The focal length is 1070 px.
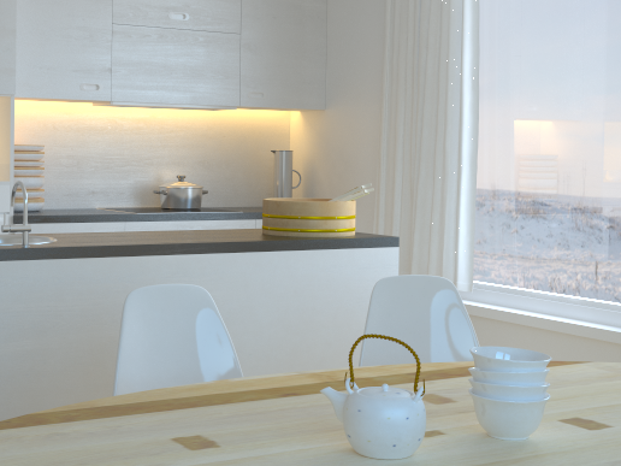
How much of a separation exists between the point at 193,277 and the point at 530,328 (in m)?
2.00

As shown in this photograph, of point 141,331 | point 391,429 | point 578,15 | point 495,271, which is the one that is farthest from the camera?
point 495,271

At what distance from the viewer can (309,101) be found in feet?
20.9

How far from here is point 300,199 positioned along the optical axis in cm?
450

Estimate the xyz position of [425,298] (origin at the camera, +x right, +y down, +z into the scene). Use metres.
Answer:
(0.35, 0.20, 3.32)

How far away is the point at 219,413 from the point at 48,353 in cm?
144

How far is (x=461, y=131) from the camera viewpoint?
5.34 metres

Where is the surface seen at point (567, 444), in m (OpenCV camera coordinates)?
(0.47, 0.39, 2.05)

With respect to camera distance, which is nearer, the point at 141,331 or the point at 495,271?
the point at 141,331

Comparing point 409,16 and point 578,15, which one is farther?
point 409,16

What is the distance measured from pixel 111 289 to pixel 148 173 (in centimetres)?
273

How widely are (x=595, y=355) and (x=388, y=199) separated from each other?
1506 millimetres

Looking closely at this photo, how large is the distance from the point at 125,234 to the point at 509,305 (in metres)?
2.09

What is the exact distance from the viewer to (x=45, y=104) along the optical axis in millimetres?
5842

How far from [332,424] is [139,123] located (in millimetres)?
4293

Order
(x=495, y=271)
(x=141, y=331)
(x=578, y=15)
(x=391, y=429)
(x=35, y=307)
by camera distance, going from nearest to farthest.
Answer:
(x=391, y=429) < (x=141, y=331) < (x=35, y=307) < (x=578, y=15) < (x=495, y=271)

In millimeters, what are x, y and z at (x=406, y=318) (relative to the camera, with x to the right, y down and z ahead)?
(288, 258, 3293)

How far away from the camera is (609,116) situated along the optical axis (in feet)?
15.8

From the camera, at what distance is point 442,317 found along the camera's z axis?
332 centimetres

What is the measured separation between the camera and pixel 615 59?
4.77 meters

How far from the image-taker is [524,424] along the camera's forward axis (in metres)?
2.04

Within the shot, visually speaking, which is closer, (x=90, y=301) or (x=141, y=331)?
(x=141, y=331)

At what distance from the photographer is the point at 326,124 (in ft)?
21.1
